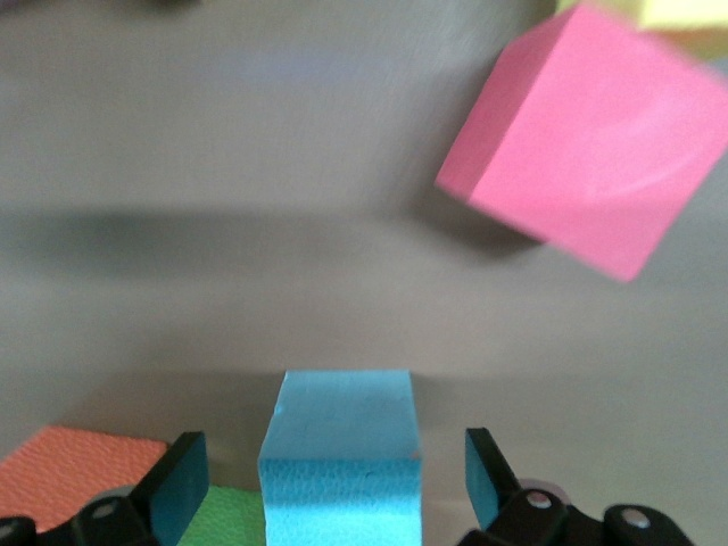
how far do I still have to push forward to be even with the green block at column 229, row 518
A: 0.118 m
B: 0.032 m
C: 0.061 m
B
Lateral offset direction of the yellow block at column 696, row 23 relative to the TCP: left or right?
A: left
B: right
B
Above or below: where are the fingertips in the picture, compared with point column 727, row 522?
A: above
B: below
A
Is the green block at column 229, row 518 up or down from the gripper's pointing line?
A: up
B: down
B
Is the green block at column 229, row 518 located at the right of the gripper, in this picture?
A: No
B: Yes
A
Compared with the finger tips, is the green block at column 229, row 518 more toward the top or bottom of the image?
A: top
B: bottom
B
